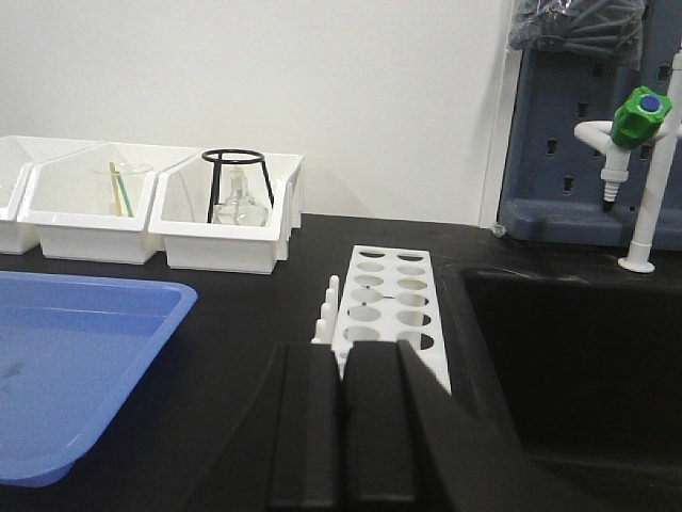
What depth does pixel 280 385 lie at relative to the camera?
98mm

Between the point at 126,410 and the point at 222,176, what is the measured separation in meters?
0.353

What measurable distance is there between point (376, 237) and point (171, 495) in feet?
1.731

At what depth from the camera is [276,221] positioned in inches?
24.40

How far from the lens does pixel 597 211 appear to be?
0.814m

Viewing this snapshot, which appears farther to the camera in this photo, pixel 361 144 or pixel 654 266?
pixel 361 144

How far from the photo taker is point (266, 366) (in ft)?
1.528

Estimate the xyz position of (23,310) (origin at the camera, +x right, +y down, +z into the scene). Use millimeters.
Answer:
(-316, 69, 534)

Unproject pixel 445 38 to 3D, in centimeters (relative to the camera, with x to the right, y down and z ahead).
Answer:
(15.9, -30.5, 79.7)

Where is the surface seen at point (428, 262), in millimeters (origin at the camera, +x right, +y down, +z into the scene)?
(77, 19, 456)

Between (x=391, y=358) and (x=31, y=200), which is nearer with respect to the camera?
(x=391, y=358)

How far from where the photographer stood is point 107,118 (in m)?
0.882

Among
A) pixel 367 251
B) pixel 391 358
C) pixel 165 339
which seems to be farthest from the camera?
pixel 367 251

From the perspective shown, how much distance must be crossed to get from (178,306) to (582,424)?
1.870 feet

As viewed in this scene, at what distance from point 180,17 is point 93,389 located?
61.1cm

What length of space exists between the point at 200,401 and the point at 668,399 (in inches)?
24.68

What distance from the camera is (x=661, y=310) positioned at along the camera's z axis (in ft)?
2.221

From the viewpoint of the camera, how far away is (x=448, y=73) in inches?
32.03

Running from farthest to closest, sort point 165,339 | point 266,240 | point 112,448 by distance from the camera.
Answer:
point 266,240 > point 165,339 > point 112,448

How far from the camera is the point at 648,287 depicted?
680mm

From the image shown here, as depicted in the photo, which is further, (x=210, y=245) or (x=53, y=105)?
(x=53, y=105)

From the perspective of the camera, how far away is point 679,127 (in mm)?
656

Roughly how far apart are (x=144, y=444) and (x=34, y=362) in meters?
0.154
